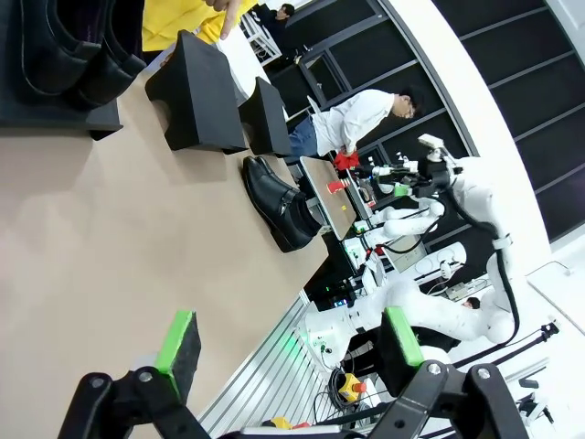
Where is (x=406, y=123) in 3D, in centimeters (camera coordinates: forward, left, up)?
(424.8, -157.4, 139.9)

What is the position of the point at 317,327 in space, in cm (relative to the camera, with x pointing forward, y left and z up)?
(103.7, -8.3, -33.4)

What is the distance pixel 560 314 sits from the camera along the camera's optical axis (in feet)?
8.647

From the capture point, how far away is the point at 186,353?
123 millimetres

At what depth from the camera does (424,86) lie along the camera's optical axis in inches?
161.59

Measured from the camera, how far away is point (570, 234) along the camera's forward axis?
3.411 meters

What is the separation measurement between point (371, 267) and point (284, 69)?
353.1cm

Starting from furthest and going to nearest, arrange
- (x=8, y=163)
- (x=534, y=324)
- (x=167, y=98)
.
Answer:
(x=534, y=324) → (x=167, y=98) → (x=8, y=163)

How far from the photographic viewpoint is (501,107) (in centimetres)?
349.5

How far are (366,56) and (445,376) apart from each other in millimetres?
4968

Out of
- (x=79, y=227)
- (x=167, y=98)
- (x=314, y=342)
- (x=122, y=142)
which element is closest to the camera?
(x=79, y=227)

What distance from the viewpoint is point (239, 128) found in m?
0.733

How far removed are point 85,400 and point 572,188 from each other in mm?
5071

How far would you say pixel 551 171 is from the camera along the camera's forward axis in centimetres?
339.4

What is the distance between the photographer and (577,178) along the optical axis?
3.262 meters

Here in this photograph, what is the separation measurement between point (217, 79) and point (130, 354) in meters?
0.579

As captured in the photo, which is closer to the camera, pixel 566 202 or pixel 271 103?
pixel 271 103

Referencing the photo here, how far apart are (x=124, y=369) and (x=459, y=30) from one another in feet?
15.830

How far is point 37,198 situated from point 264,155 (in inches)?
32.08

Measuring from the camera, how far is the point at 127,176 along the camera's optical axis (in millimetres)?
441

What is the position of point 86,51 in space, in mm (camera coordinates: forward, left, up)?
(218, 177, 149)

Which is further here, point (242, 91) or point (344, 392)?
point (242, 91)
